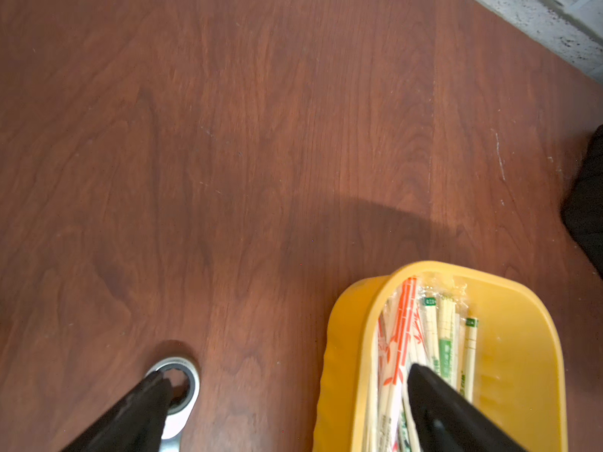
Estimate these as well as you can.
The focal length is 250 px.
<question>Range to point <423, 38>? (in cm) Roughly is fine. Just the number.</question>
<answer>28</answer>
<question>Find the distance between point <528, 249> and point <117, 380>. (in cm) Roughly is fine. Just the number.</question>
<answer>39</answer>
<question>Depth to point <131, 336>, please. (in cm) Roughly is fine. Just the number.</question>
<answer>15</answer>
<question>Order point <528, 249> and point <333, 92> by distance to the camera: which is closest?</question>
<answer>point <333, 92></answer>
